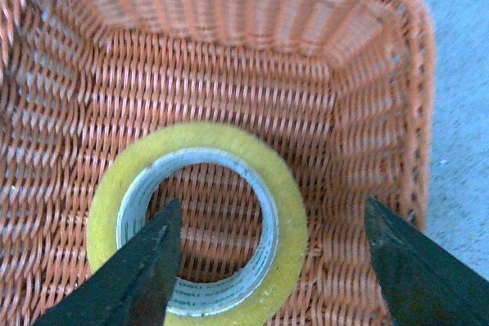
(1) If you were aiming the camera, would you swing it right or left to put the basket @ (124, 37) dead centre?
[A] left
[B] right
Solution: [A]
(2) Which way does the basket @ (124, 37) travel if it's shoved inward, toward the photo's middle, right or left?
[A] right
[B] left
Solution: [A]
